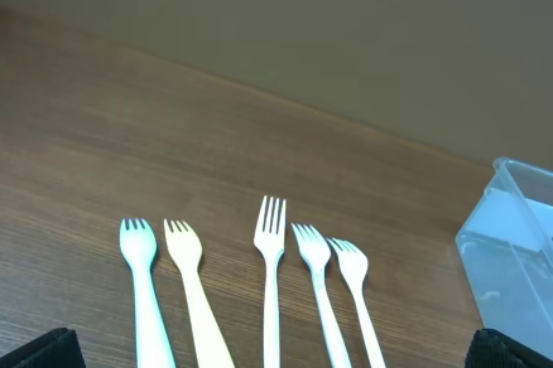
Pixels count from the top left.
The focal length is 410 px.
Operator: Distance between end-effector fingertips and the white fork seen at x=351, y=257?
Robot: 26.6 centimetres in a straight line.
